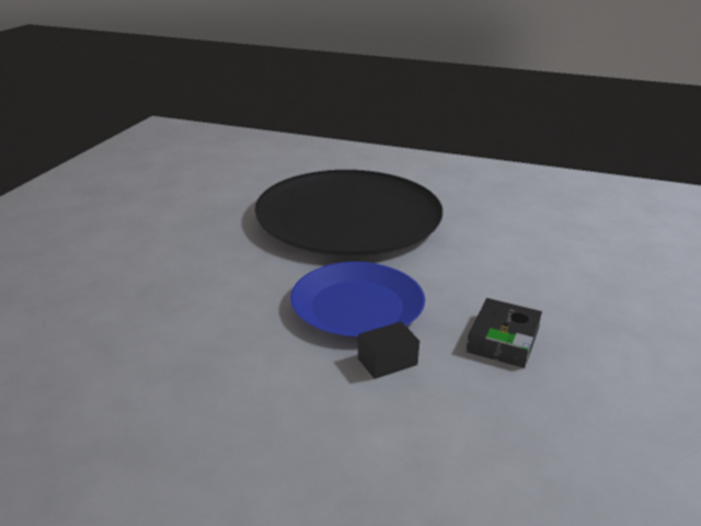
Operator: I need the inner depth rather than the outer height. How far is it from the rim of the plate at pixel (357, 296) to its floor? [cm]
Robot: 1
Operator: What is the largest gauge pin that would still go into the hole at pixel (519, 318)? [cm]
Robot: 2
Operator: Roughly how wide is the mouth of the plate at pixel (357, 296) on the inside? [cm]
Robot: 13
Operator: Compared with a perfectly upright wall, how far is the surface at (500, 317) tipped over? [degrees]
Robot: 90
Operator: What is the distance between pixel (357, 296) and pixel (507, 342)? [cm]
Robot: 17
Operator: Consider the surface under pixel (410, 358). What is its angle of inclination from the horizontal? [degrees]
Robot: 90
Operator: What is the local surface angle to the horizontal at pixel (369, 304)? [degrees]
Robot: 0
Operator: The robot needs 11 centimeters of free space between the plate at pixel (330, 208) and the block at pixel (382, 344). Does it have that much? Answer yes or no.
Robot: Yes.
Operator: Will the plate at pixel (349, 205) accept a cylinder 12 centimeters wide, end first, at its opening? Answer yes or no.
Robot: Yes.
